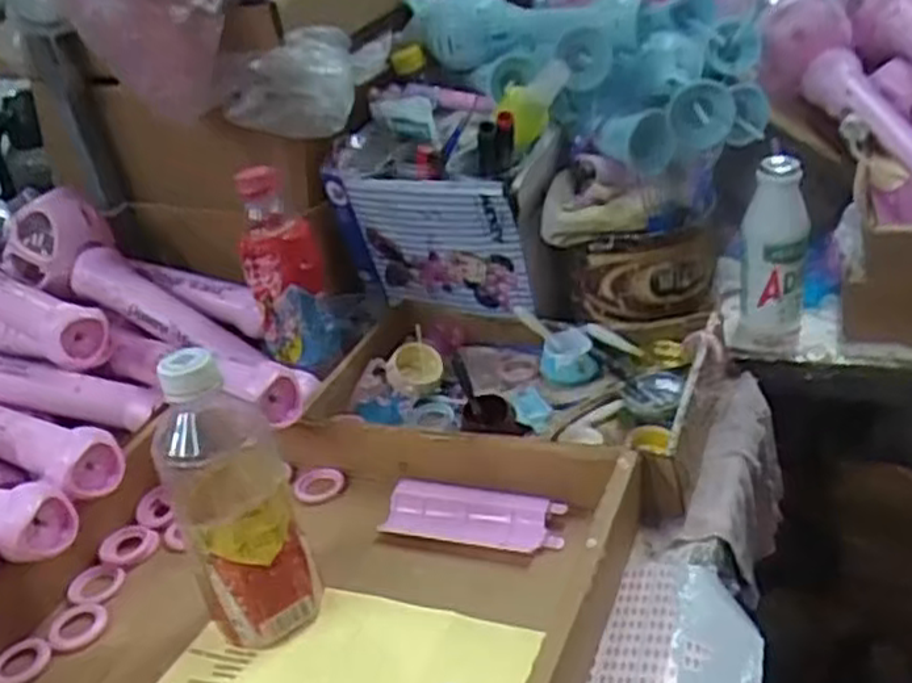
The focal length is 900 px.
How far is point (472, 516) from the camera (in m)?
0.60
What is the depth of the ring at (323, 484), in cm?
68.3
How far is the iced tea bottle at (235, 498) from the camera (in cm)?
51.8
